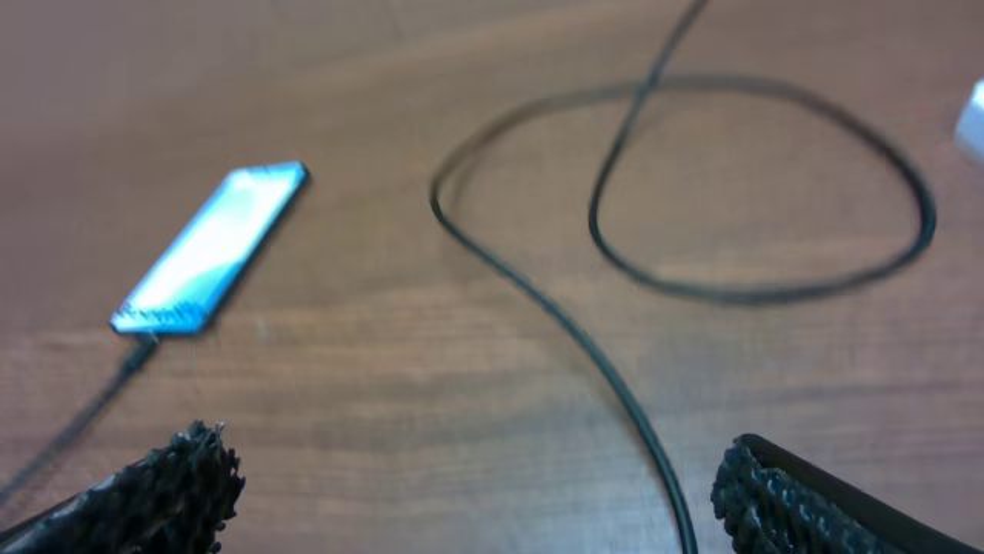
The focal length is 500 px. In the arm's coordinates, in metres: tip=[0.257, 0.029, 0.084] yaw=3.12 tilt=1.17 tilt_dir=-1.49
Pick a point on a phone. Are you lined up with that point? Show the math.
Phone: at (172, 302)
Where the gripper would land if lowered straight down: below the picture
Gap right in the picture ≈ -0.230 m
Gap up in the picture ≈ 0.158 m
Picture right, in the arm's axes = (cos(yaw), sin(yaw)) = (cos(3.12), sin(3.12)) = (-1.000, 0.022)
Picture up, in the arm's axes = (-sin(yaw), cos(yaw)) = (-0.022, -1.000)
Move = gap right × picture right + gap up × picture up = -0.230 × (-1.000, 0.022) + 0.158 × (-0.022, -1.000) = (0.227, -0.163) m
New position = tip + move = (0.257, 0.029) + (0.227, -0.163) = (0.484, -0.134) m
Length of the move = √(0.227² + (-0.163)²) = 0.279 m
Lined up (within 0.02 m)? 0.279 ≥ 0.02, so no
